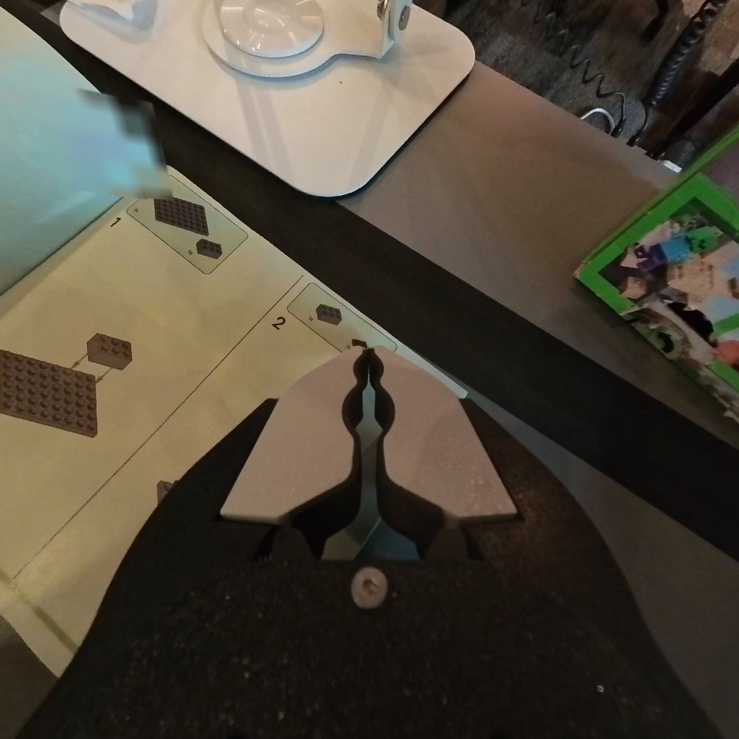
From this vantage point, how far off is the spot at (357,45)? Reply in plain English.
Answer: Maybe 19.4 centimeters.
From this vantage point, how far off is the spot at (343,392)? Reply in plain English.
Answer: That's 9.8 centimeters.
Give me the range from the camera to the spot at (206,559). Reply in plain English.
Answer: I'd say 5.6 centimeters.
At what distance from the camera does the spot at (561,140) appear? Reply in plain English.
Answer: I'd say 19.3 centimeters.
Say the depth of the spot at (6,84). Reply in plain English.
Answer: The depth is 12.9 centimeters.
From this vantage point, how far off is the spot at (333,417)? Reply in plain English.
Answer: It's roughly 8.9 centimeters from the lens.
